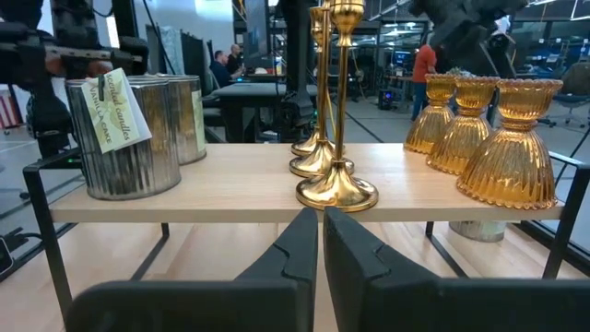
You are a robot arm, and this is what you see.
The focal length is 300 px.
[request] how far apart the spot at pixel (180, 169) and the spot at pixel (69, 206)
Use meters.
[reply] 0.102
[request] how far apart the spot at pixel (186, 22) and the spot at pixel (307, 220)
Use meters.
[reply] 5.604
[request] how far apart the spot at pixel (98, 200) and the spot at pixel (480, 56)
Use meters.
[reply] 0.505
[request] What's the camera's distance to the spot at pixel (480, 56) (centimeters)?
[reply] 43.0
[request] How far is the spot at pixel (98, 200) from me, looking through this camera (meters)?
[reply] 0.239
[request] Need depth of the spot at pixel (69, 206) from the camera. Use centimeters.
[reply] 22.9
